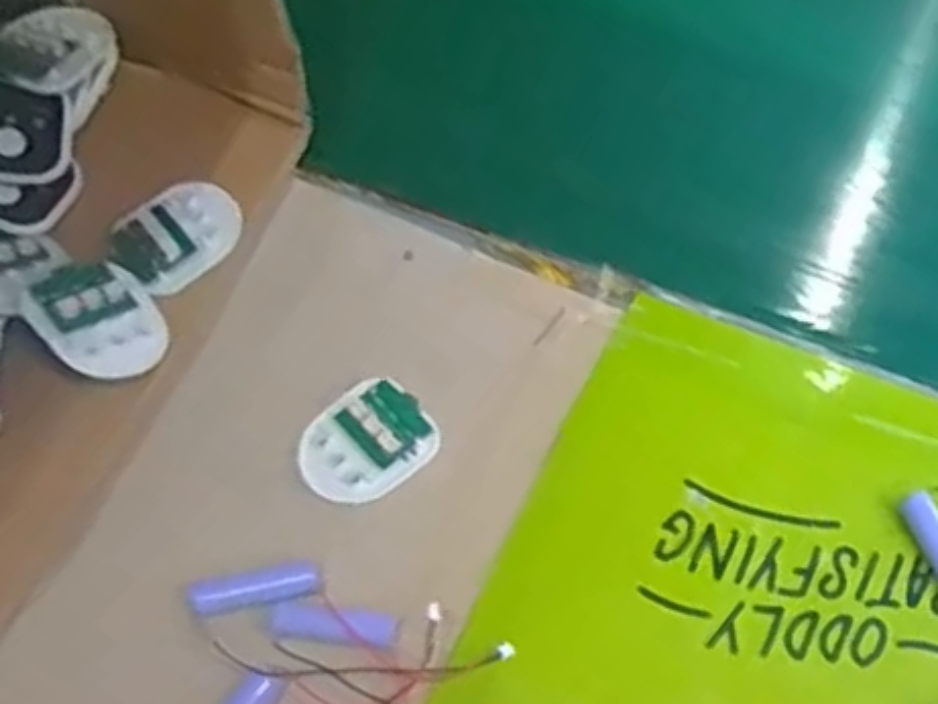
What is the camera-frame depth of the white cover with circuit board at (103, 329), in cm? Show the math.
Opposite edges: (49, 272), (148, 372)
Physical span across the view ≈ 6.2 cm
Apparent span = √((148 - 49)² + (372 - 272)²) = 141 px
Focal length ≈ 1170 px
Distance from the camera = focal length × physical span / apparent span = 1170 × 6.2 / 141 = 51.4 cm
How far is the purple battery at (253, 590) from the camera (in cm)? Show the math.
Opposite edges: (186, 602), (321, 576)
Physical span across the view ≈ 5.5 cm
Apparent span = √((321 - 186)² + (602 - 576)²) = 137 px
Distance from the camera = focal length × physical span / apparent span = 1170 × 5.5 / 137 = 47.0 cm
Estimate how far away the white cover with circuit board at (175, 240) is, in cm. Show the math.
Opposite edges: (125, 272), (233, 197)
Physical span across the view ≈ 6.0 cm
Apparent span = √((233 - 125)² + (272 - 197)²) = 131 px
Distance from the camera = focal length × physical span / apparent span = 1170 × 6.0 / 131 = 53.6 cm
